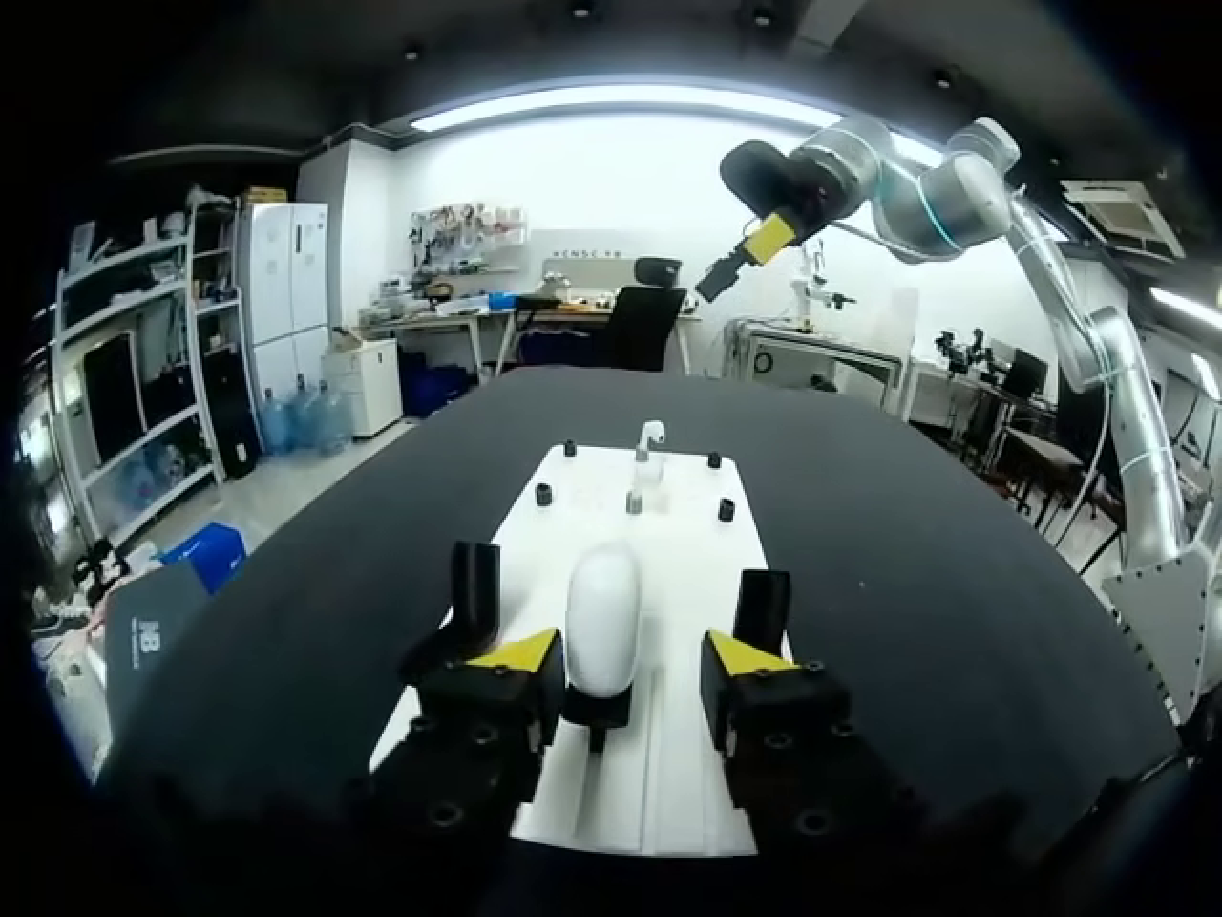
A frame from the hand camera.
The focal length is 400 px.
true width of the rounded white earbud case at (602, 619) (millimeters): 23
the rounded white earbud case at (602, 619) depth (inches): 4.5
